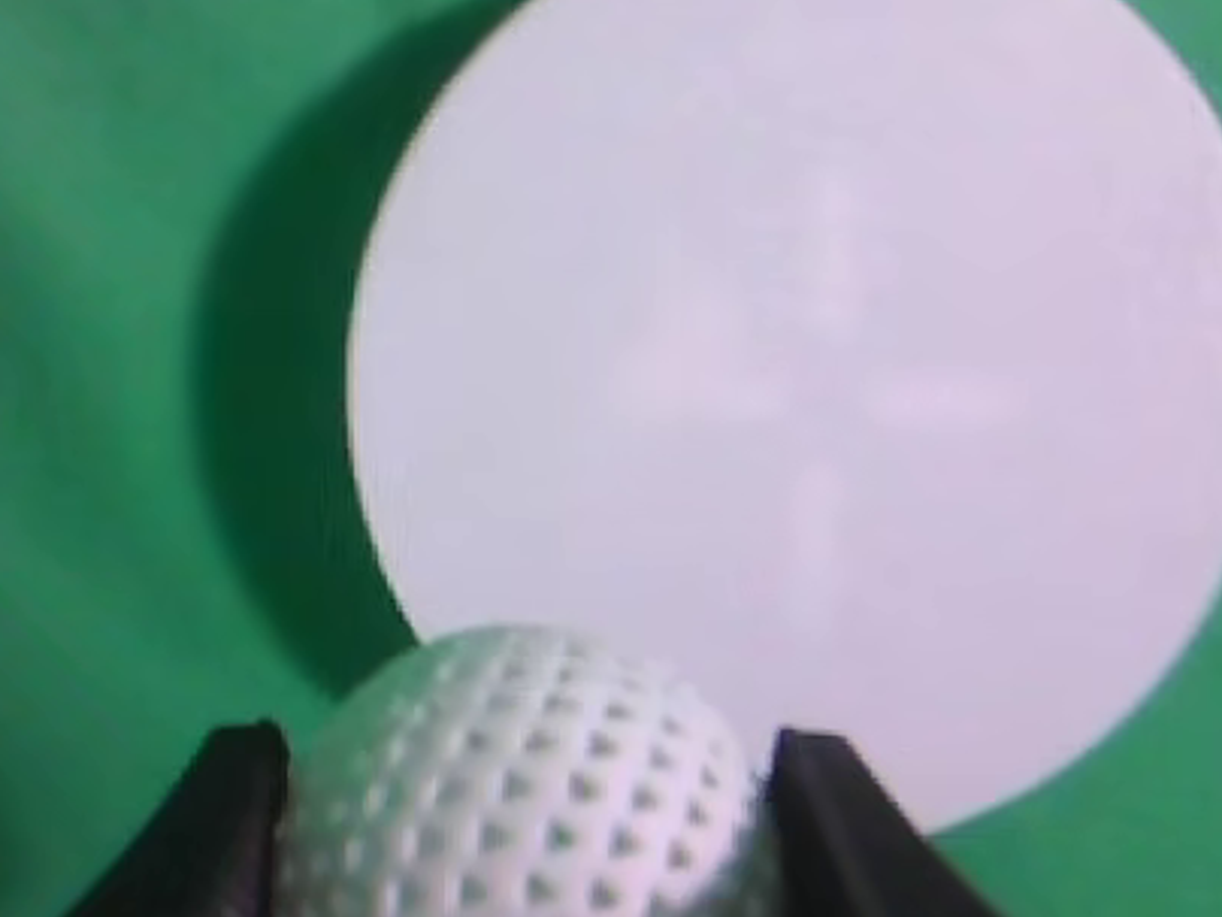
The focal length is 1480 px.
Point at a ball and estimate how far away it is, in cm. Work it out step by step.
Position in the image: (527, 861)
Edge pixels: (276, 898), (778, 898)
Size in the image = 778 - 276 = 502 px
True size: about 3.4 cm
Depth = focal length * true size / size in the image = 1480 * 3.4 / 502 = 10.0 cm
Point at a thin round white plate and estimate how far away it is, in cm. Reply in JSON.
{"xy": [818, 328], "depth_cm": 18.8}
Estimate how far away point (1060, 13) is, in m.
0.18
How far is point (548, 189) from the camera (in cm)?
18.2
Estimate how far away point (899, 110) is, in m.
0.18
